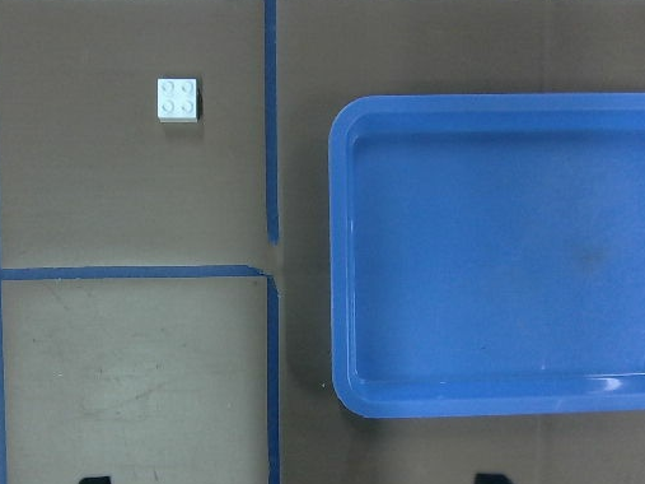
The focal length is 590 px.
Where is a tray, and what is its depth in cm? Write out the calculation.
Location: (494, 215)
Endpoints: (491, 96), (494, 413)
Size in pixels = √((494 - 491)² + (413 - 96)²) = 317 px
Real size ≈ 26.4 cm
Distance from the camera = focal length × real size / size in pixels = 590 × 26.4 / 317 = 49.1 cm
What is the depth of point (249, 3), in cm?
50.8
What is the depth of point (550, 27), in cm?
51.3
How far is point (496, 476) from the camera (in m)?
0.141
